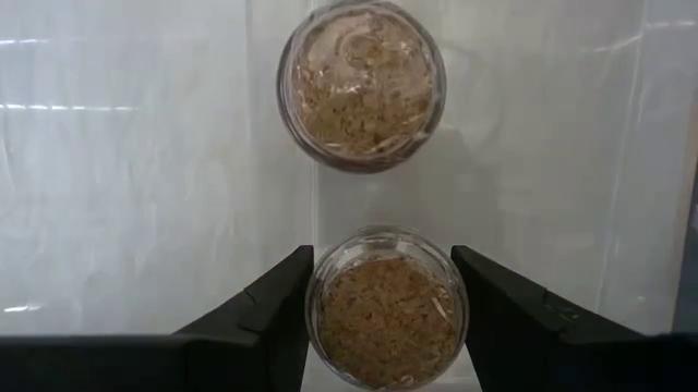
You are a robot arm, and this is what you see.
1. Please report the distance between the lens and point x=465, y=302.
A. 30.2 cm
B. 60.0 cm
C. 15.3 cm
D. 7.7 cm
D.
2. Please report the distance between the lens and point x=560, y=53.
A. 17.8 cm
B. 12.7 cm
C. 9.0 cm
B.
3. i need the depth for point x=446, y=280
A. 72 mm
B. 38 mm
A.
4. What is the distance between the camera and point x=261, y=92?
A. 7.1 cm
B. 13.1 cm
B.
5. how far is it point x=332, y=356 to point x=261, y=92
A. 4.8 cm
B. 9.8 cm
B.
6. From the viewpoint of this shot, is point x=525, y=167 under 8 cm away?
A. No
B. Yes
A.
